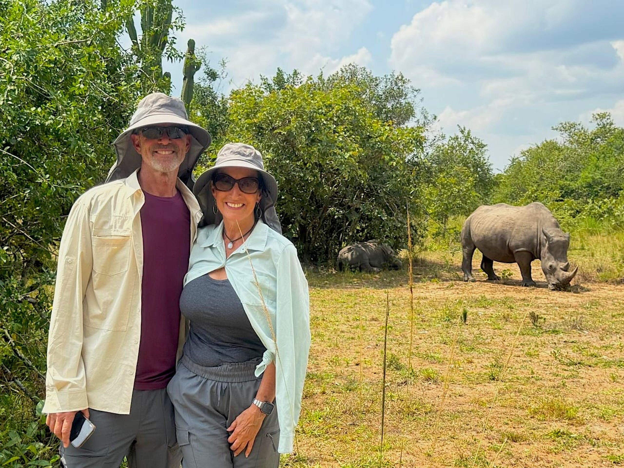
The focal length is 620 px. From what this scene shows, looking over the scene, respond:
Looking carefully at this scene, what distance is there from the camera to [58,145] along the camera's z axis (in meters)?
3.72

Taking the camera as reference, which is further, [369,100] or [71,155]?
[369,100]

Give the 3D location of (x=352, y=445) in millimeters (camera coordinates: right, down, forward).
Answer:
(292, 1542, 4492)

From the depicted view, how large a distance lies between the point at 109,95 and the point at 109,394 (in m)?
2.88

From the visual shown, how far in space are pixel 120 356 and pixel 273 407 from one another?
1.99ft

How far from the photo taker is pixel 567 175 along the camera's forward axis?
2514cm

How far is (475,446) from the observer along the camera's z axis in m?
4.56

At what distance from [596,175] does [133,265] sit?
947 inches

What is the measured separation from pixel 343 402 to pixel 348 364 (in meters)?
1.20

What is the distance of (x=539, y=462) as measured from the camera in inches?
170

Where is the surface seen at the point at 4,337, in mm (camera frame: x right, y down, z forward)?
(-1787, 600, 3578)

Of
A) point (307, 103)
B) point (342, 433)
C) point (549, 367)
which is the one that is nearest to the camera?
point (342, 433)

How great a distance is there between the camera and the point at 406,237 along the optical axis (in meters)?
14.5

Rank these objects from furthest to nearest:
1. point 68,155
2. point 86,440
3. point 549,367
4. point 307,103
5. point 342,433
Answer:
point 307,103 > point 549,367 > point 342,433 > point 68,155 > point 86,440

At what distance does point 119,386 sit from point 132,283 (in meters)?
0.38

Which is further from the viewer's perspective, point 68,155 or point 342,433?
point 342,433

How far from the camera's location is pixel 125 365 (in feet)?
7.53

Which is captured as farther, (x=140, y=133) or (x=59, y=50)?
(x=59, y=50)

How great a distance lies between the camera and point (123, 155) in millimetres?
2572

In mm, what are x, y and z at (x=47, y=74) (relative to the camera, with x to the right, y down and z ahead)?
(-1636, -984, 3799)

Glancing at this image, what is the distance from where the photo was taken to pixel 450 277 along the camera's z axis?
1381cm

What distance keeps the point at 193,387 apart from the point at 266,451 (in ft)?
1.26

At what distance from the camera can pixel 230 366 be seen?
2.34 m
